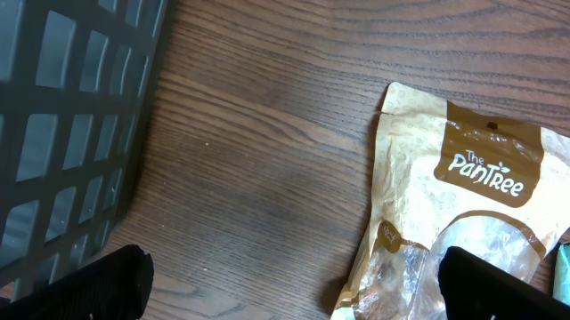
how far is the hand from the tan PanTree snack bag seen at [472, 178] at the finger tips
Answer in meters. Roughly is fine. Answer in a sentence.
=> The distance from the fingertips to the tan PanTree snack bag seen at [472, 178] is 0.16 m.
